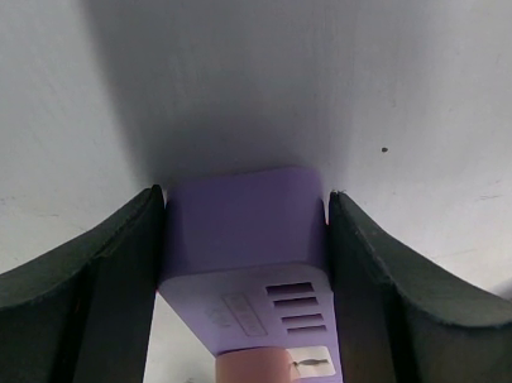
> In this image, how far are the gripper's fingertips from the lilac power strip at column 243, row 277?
0.026 metres
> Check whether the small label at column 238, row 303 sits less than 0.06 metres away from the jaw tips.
Yes
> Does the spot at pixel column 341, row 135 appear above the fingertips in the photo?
Yes
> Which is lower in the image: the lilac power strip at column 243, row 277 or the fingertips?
The lilac power strip at column 243, row 277
